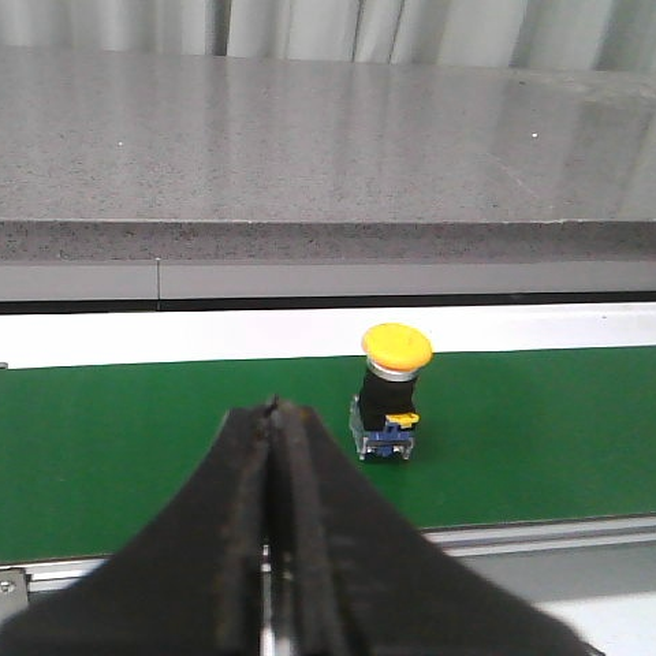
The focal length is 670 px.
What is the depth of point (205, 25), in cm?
108.4
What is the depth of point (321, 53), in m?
1.127
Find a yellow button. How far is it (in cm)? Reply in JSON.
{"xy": [397, 347], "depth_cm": 35.4}
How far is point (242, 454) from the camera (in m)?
0.098
